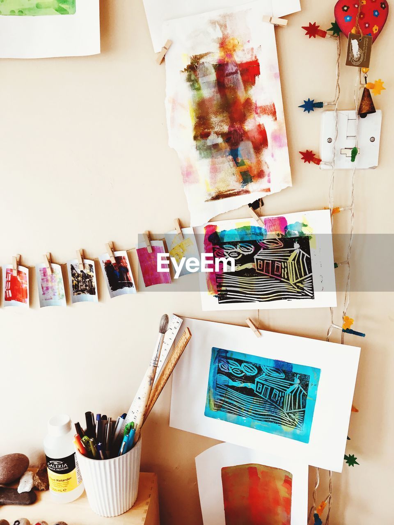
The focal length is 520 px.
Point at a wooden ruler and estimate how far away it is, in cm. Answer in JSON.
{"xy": [167, 370], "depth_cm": 75.6}
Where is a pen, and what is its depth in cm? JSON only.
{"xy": [117, 434], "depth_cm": 74.6}
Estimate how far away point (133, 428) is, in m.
0.727
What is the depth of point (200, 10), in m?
0.697
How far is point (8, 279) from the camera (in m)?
0.788
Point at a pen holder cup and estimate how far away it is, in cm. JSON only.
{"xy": [112, 482], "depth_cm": 70.7}
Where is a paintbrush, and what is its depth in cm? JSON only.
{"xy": [146, 384], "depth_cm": 72.6}
